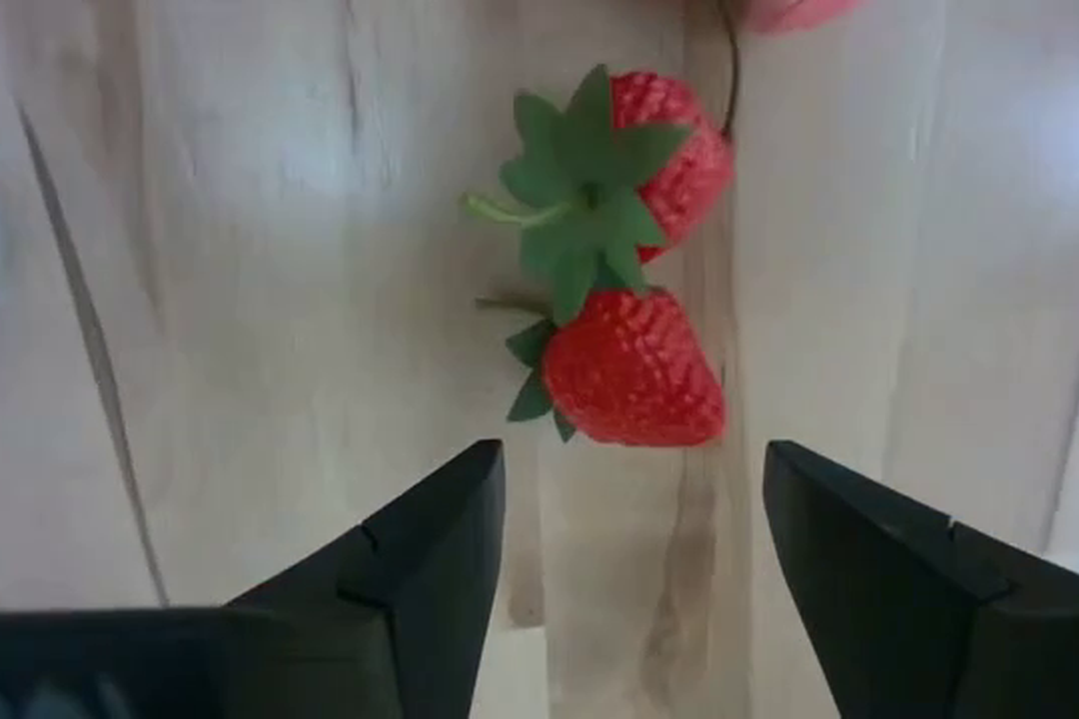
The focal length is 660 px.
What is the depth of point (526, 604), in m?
0.163
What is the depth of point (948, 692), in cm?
6.4
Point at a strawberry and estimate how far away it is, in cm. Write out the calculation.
Pixel: (622, 380)
Edges: (535, 371), (706, 366)
Apparent span = √((706 − 535)² + (371 − 366)²) = 171 px
Real span ≈ 3.3 cm
Depth = focal length × real span / apparent span = 660 × 3.3 / 171 = 12.7 cm
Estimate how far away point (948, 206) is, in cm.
14.8
